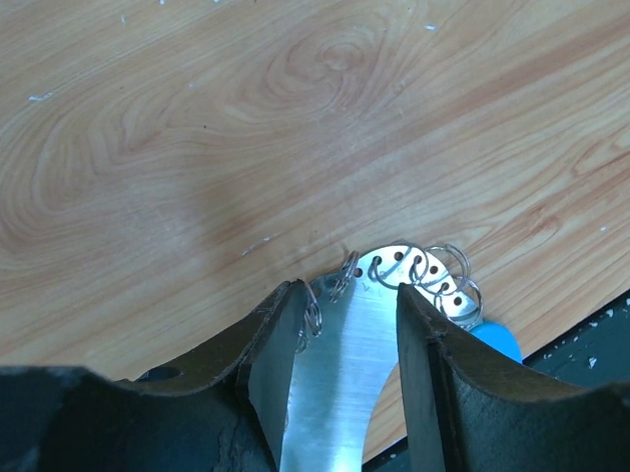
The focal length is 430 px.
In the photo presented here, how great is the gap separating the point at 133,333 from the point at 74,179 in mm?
61

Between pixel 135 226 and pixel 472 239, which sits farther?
pixel 472 239

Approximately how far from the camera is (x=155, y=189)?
0.16m

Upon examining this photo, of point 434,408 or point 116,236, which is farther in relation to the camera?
point 116,236

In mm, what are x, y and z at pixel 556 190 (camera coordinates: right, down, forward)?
(113, -21, 194)

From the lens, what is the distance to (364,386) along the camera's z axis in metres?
0.19

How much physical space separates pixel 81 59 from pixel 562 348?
243 millimetres

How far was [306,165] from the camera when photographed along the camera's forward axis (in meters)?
0.17

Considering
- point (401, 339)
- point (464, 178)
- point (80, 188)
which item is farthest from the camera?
point (464, 178)

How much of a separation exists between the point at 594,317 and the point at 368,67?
0.17 m

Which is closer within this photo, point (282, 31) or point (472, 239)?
point (282, 31)

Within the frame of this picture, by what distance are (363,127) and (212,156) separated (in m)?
0.06

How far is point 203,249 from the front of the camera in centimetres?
17.1

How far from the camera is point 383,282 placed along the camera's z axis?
0.18m

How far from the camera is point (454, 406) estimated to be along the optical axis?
66mm

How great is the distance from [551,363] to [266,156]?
174mm

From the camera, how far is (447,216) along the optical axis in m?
0.19

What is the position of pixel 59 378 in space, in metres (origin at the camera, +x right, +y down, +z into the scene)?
(-0.020, 0.011, 0.035)

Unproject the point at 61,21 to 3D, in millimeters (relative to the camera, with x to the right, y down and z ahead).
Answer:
(-83, -71, 150)

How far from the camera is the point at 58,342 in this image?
16.9 cm

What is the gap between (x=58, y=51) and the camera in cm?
15.1

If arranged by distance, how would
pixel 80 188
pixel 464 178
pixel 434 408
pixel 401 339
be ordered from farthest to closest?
pixel 464 178, pixel 80 188, pixel 401 339, pixel 434 408

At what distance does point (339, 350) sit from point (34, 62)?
0.505 ft
